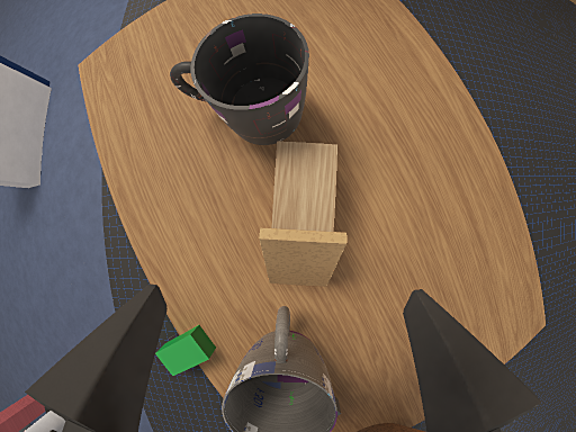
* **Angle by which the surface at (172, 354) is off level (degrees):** 0 deg
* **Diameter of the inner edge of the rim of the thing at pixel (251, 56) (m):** 0.076 m
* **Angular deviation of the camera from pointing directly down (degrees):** 2 deg
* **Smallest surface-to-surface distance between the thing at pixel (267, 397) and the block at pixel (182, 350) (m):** 0.034 m
